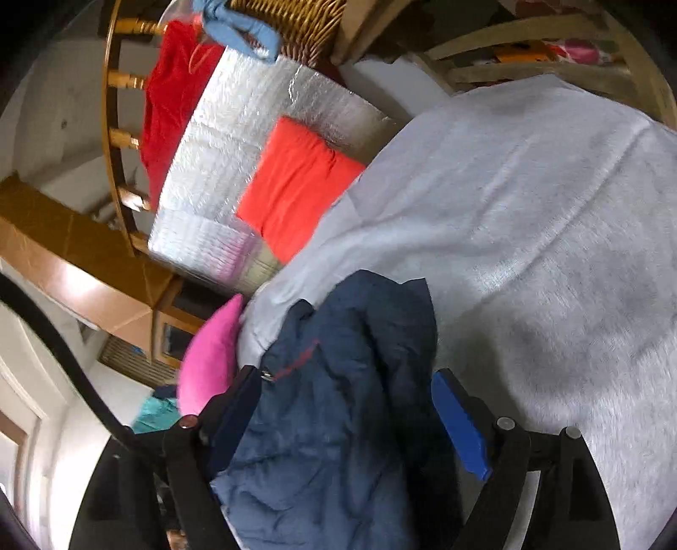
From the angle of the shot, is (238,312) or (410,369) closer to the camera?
(410,369)

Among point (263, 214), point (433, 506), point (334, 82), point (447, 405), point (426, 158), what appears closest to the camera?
point (447, 405)

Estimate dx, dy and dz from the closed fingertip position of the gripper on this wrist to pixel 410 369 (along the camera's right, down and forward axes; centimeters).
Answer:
(4.9, 1.7, 5.3)

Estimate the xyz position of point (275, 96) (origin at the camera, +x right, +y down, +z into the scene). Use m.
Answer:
(-0.217, -0.640, 0.623)

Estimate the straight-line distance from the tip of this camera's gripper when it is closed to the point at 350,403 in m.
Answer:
0.065

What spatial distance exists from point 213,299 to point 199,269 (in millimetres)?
162

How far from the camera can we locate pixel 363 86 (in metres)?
0.647

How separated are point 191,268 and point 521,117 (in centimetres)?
122.1

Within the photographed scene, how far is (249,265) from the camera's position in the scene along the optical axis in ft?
3.492

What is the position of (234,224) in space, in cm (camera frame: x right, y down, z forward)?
(-42.9, -28.9, 93.3)

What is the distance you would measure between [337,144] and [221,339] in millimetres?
720

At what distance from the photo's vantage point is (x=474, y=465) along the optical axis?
64 millimetres

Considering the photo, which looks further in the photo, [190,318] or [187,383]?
[190,318]

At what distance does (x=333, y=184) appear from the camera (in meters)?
0.656

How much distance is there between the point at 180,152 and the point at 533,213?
1.018 meters

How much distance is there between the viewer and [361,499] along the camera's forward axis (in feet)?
0.421

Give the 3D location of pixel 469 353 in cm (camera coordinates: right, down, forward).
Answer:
(9.4, 4.1, 17.4)

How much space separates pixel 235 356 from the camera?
71.2 centimetres

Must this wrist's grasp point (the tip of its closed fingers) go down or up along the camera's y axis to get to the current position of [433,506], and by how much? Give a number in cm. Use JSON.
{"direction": "down", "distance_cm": 9.7}

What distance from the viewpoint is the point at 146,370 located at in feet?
11.739

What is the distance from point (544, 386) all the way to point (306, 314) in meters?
0.344

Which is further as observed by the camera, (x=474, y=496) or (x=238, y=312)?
(x=238, y=312)

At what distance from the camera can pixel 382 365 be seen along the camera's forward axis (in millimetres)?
196

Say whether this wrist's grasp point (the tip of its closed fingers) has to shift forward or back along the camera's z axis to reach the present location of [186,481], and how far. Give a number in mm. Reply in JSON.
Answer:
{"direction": "back", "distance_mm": 84}

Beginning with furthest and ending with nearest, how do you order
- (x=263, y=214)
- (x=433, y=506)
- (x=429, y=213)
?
(x=263, y=214) > (x=429, y=213) > (x=433, y=506)

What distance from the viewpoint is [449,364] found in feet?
0.610

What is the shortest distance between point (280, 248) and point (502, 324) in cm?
73.8
